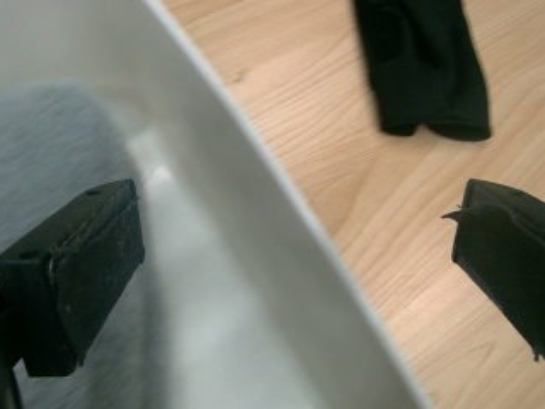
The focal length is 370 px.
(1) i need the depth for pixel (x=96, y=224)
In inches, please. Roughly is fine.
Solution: Its depth is about 3 in.
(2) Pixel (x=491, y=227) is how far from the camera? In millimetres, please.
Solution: It's 82 mm away.
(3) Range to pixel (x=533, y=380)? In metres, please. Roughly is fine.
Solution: Pixel (x=533, y=380) sits about 0.22 m away.
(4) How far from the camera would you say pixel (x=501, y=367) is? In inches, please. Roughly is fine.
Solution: Roughly 9 in from the viewpoint.
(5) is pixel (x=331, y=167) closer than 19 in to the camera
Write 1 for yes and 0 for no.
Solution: 1
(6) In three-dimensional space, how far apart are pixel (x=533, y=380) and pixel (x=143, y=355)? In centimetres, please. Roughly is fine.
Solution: I'd say 23 cm.
